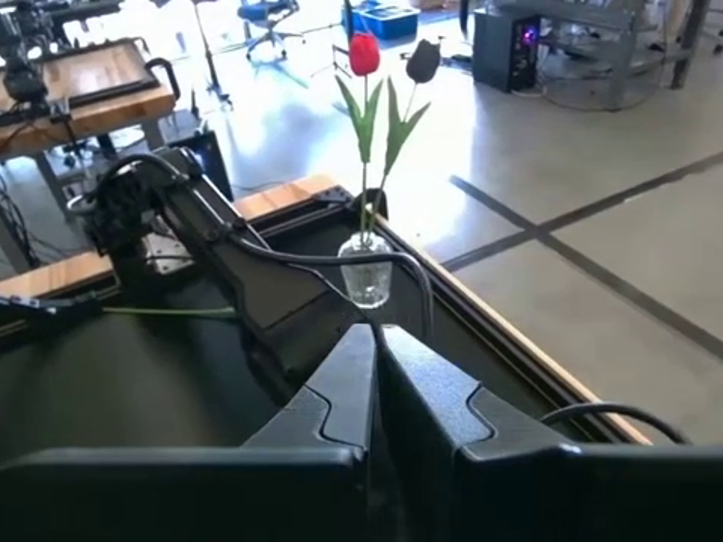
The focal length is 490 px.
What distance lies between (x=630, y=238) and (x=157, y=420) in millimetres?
2034

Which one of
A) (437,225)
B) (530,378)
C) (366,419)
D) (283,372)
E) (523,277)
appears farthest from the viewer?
(437,225)

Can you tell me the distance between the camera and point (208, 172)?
2.216 m

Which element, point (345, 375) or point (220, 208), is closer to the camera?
point (345, 375)

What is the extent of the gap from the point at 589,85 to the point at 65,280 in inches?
134.65

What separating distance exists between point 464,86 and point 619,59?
3.391ft

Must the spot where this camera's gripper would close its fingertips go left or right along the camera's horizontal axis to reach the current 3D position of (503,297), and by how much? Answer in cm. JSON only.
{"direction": "right", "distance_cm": 52.4}

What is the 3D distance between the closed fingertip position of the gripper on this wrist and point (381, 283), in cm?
53.7

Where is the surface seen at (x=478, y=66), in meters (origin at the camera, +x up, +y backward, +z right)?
(1.456, -3.512, 0.828)

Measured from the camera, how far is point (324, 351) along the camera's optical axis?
0.990 feet

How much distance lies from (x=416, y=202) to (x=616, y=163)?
104.8cm

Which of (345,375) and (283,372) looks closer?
(345,375)

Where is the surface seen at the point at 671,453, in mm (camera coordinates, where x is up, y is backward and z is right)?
(-13, -36, 22)

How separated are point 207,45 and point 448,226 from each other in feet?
9.577

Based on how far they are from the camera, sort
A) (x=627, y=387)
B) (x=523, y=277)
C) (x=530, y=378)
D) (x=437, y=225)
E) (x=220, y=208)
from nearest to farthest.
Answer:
(x=220, y=208), (x=530, y=378), (x=627, y=387), (x=523, y=277), (x=437, y=225)

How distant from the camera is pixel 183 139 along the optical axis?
2088 millimetres

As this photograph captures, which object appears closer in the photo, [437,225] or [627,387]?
[627,387]

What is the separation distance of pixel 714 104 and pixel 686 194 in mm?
1102

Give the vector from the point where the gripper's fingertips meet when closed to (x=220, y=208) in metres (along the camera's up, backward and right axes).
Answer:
(0.065, -0.258, -0.112)

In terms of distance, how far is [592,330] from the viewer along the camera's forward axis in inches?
66.64

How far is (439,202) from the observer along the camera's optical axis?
241.8 centimetres

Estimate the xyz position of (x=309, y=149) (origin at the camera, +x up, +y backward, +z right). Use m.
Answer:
(0.742, -2.978, -0.321)

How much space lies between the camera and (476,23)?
11.107ft

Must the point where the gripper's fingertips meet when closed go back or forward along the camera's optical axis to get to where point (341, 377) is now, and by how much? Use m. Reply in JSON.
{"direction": "back", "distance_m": 0.032}

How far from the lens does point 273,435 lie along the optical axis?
0.060 m

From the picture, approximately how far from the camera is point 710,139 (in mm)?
2620

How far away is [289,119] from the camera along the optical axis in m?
3.375
